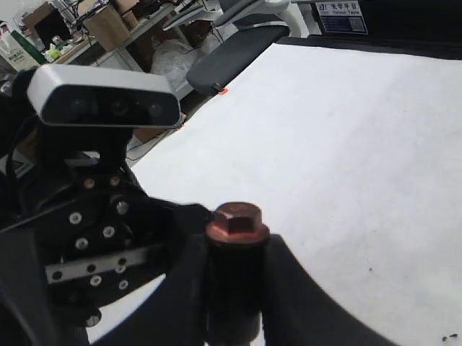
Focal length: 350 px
in camera coordinates (x right, y up, z forward), what is the position of the bolt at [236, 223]? use millimeters. 0, -19, 102
Find the sticker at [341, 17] in the camera frame (x right, y up, z forward) and report its coordinates in millimeters. 200, 266, 682
